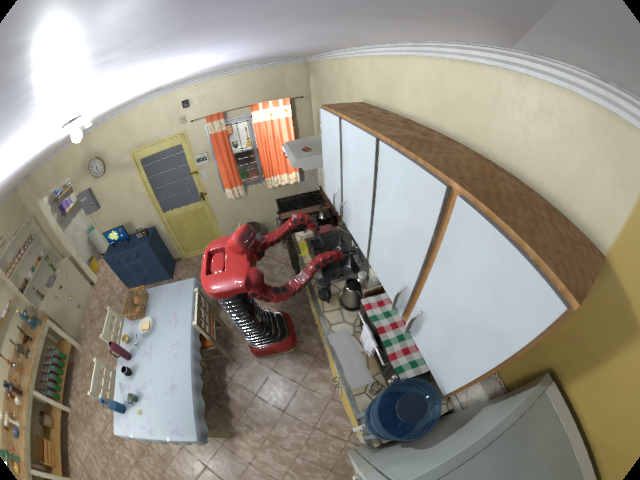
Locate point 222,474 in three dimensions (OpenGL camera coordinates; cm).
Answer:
(-93.0, -223.8, -126.4)

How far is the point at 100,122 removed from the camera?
1692 millimetres

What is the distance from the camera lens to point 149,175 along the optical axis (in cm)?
245.0

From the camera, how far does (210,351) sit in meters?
2.310

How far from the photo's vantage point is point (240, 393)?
1.956m

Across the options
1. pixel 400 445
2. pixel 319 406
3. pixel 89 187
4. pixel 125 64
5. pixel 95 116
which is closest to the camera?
pixel 125 64

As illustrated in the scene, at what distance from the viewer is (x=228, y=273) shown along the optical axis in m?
1.405

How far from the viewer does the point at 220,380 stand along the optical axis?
2.053 m

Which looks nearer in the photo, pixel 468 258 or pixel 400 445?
pixel 468 258

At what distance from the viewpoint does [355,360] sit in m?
1.385

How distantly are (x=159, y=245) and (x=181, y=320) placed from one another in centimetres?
177.3

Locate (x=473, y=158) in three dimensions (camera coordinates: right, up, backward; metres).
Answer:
(0.516, 0.274, -0.632)

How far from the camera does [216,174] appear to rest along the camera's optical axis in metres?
2.790

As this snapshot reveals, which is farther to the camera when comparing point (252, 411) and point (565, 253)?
point (252, 411)

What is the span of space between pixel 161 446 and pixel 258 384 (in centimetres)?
145.0

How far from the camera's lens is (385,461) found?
610 mm

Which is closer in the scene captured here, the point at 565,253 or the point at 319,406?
the point at 565,253

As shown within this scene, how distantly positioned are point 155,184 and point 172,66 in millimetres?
2536

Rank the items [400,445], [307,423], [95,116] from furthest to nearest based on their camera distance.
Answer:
[307,423], [95,116], [400,445]

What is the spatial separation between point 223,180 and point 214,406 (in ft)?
8.880

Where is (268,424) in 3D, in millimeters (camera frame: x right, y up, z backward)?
(-497, -1782, -1719)

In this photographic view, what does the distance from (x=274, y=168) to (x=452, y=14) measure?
9.287 ft

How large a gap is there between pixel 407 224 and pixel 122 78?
1.090 metres
